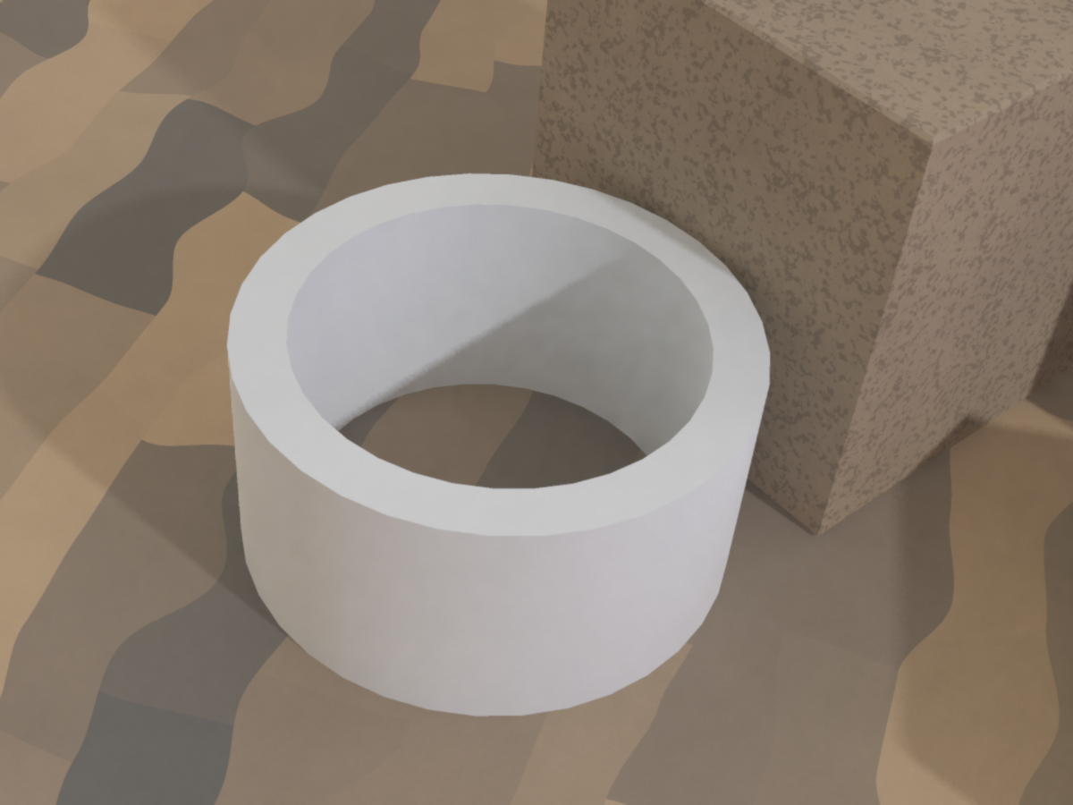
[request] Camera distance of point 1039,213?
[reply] Approximately 301 mm
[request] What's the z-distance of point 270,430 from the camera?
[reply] Approximately 265 mm
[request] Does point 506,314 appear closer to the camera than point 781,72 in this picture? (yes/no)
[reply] No
